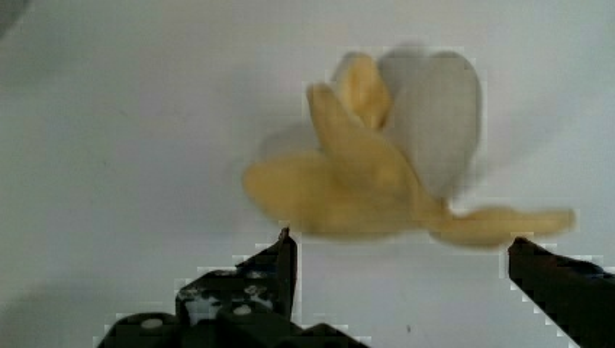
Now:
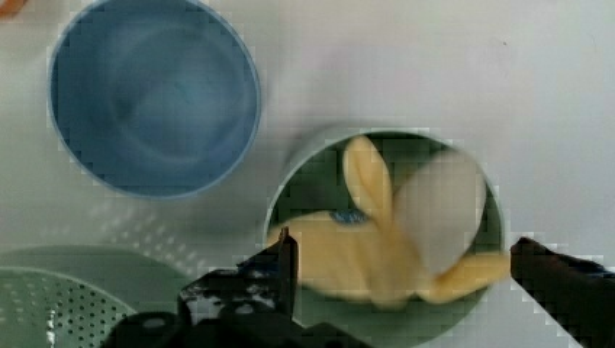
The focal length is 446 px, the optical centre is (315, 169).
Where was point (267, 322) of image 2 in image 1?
on the gripper
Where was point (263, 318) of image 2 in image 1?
on the gripper
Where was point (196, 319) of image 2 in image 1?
on the gripper
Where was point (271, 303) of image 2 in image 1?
on the gripper
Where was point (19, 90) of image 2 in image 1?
out of view
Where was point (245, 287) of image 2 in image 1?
on the gripper
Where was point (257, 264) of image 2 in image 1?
on the gripper
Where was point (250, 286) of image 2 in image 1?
on the gripper
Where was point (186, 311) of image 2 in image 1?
on the gripper
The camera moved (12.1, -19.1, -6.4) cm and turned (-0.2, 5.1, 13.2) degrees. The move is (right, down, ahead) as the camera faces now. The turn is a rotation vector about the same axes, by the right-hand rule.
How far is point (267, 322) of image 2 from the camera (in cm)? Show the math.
In image 1: it moves with the camera, so can't triangulate
Estimated depth ≈ 9.8 cm
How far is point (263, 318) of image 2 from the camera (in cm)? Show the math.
In image 1: it moves with the camera, so can't triangulate
Estimated depth ≈ 9.9 cm
